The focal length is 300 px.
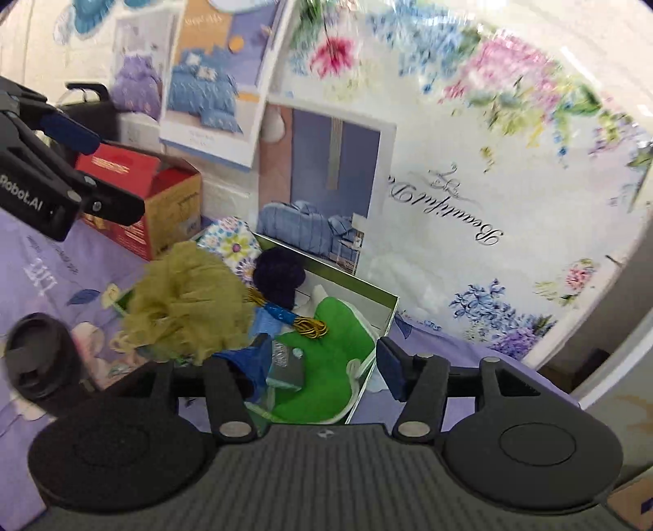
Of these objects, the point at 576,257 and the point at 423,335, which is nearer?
the point at 576,257

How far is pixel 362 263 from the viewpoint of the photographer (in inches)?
16.21

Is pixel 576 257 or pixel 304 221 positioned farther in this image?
pixel 304 221

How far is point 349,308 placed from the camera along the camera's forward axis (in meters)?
0.336

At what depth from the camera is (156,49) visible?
13.86 inches

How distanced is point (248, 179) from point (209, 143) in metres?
0.080

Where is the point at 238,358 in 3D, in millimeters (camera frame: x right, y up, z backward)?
(-31, -32, -100)

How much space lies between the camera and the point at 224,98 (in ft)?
1.162

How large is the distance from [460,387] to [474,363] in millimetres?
355

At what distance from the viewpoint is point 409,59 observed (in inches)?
10.22

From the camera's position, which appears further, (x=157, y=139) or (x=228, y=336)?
(x=157, y=139)

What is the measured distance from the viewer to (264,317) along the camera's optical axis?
34.6cm

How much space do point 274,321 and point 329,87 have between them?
0.924ft

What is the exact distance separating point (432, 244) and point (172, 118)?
432mm

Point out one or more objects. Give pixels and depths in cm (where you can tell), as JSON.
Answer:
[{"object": "blue band", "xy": [295, 319]}, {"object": "floral cloth", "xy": [235, 245], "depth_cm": 38.7}, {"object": "dark purple ball", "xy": [278, 273], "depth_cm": 37.3}, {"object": "green-rimmed box", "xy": [385, 317]}, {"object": "green cloth", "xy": [331, 346], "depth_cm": 33.2}, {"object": "olive mesh puff", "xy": [183, 300]}]

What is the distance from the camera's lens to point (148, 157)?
0.348 m

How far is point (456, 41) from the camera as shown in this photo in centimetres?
22.8

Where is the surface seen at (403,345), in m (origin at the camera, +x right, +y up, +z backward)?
(0.104, -0.107, -0.397)
